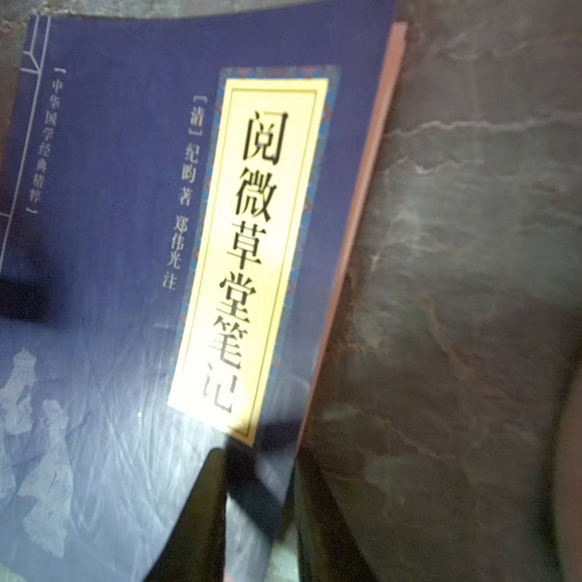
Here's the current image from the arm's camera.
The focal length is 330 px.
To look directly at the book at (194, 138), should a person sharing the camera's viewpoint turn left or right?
Left

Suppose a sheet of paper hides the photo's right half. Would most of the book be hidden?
No

